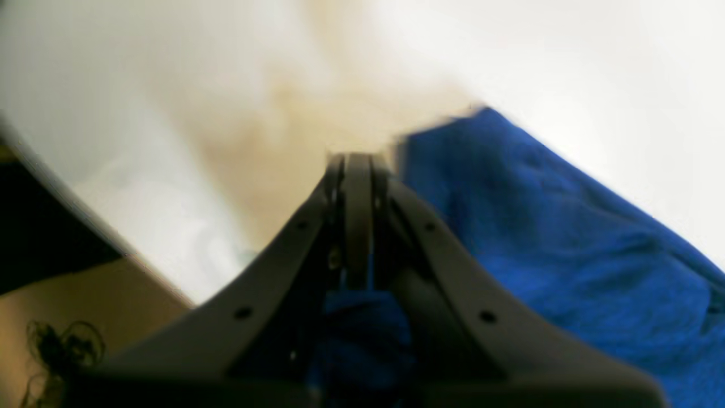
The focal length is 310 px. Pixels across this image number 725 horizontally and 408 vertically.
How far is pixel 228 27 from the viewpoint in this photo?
202mm

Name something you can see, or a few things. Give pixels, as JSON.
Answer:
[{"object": "blue t-shirt", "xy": [537, 226]}]

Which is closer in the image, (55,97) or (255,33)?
(255,33)

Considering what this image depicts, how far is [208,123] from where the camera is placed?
0.22 metres

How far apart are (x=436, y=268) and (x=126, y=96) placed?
283mm

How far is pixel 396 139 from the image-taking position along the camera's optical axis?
182mm

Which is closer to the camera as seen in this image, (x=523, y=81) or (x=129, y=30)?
(x=523, y=81)

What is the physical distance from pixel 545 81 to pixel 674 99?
2.17 inches

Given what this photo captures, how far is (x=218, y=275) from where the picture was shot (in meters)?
0.24

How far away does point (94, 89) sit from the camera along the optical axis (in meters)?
0.25

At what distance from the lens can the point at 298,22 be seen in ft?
0.61

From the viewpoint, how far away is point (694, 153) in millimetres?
141

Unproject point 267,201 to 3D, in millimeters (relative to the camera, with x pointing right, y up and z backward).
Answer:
(-68, 2, -219)

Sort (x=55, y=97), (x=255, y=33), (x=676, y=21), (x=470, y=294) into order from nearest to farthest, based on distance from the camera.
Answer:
1. (x=470, y=294)
2. (x=676, y=21)
3. (x=255, y=33)
4. (x=55, y=97)

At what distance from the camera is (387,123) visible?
0.18m

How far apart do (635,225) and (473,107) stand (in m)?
0.10

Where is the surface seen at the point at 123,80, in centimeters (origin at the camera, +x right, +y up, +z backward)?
(-18.7, 9.6, -23.9)
